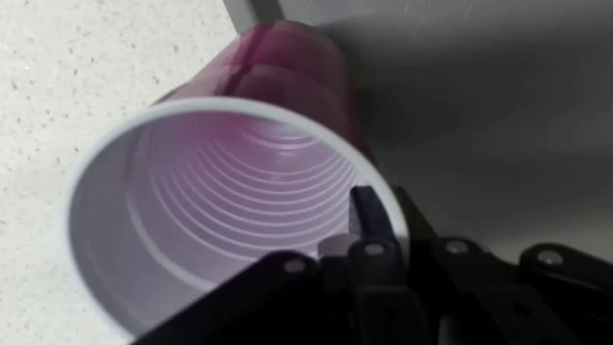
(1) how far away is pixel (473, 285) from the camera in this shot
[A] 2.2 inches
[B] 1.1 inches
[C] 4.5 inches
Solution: [C] 4.5 inches
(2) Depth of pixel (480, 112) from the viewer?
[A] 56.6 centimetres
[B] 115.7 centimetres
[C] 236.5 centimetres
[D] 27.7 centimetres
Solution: [D] 27.7 centimetres
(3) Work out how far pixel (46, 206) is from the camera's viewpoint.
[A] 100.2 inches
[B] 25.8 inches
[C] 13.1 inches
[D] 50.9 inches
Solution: [C] 13.1 inches
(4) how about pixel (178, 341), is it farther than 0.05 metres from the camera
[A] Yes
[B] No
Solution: [A] Yes
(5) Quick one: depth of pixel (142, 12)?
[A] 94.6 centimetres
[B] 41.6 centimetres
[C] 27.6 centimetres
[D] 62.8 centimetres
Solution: [C] 27.6 centimetres
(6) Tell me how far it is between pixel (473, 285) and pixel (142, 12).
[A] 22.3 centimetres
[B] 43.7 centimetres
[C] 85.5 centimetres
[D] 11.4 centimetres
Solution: [A] 22.3 centimetres
